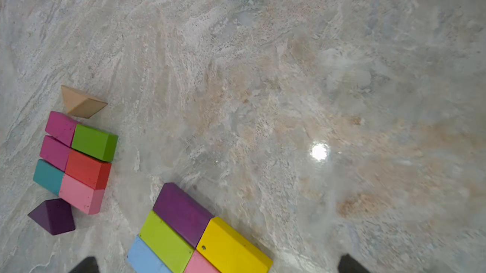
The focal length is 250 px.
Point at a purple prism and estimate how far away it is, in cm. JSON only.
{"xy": [53, 217], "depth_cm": 30.1}
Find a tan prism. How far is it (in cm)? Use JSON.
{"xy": [83, 102], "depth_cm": 29.8}
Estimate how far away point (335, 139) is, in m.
0.202
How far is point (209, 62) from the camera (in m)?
0.261
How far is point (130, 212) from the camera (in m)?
0.283
